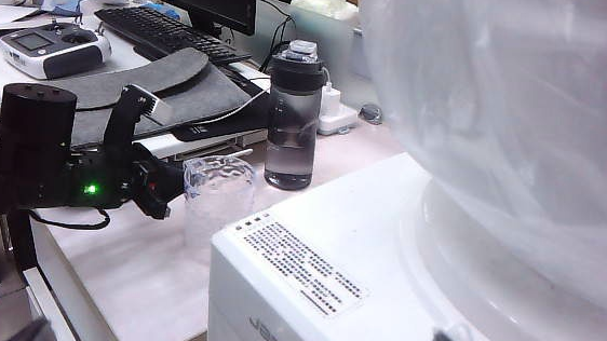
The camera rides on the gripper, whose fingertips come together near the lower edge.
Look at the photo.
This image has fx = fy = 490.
For this image, determine the depth of the mug.
[A] 507 millimetres
[B] 111 millimetres
[C] 52 millimetres
[D] 237 millimetres
-> A
From the wrist camera, does the mug show up left or right of the gripper?
[A] right
[B] left
-> B
